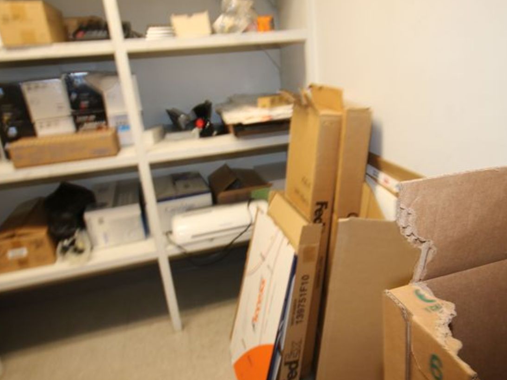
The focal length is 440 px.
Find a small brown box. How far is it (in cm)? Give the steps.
Pixel: (64, 148)
Edges: (11, 154), (118, 141)
Apparent size = √((118 − 11)² + (154 − 141)²) = 108 px
True size ≈ 40.9 cm
Depth = focal length × true size ÷ apparent size = 440 × 40.9 ÷ 108 = 166.6 cm
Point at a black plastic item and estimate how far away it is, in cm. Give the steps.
Pixel: (67, 209)
Edges: (54, 239), (77, 185)
Apparent size = √((77 − 54)² + (239 − 185)²) = 59 px
True size ≈ 25.4 cm
Depth = focal length × true size ÷ apparent size = 440 × 25.4 ÷ 59 = 189.4 cm
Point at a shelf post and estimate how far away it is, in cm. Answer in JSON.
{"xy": [132, 105], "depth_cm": 170.1}
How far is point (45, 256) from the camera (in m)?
1.767
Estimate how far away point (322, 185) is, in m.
1.506
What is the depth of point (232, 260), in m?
2.528
